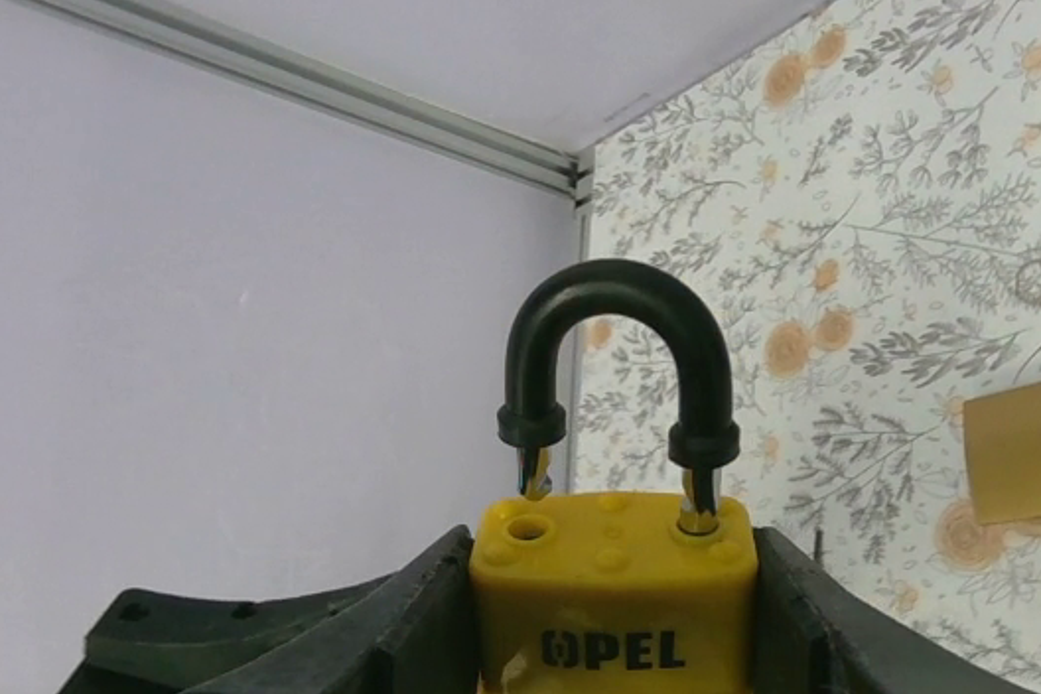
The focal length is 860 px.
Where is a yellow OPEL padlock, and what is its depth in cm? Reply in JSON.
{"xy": [614, 572], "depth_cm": 12.6}
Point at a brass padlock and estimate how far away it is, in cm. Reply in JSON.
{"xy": [1020, 424], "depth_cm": 42.4}
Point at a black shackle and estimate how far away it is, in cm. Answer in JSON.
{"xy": [602, 286], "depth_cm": 11.9}
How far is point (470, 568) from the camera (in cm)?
12.7
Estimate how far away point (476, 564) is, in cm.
12.8
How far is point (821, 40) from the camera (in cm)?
59.3
